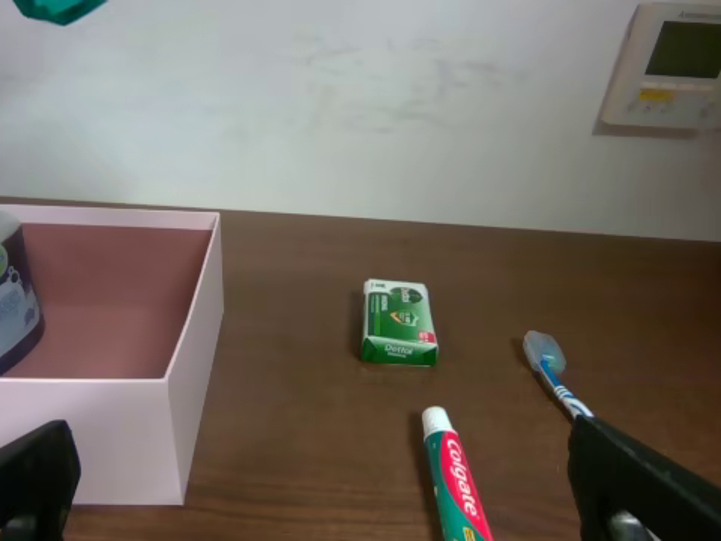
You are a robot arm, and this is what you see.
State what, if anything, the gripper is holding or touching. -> The gripper's right finger appears to overlap the toothbrush handle, but it isn't clear whether it is touching it, and nothing is clearly held.
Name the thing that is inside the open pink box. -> A dark and white cylindrical container is in the open pink box.
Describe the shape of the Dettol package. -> It is a small rectangular box.
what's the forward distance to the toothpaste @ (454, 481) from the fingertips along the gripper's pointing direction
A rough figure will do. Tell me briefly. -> About 12 cm.
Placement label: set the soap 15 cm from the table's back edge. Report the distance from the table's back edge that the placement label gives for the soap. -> 15 cm
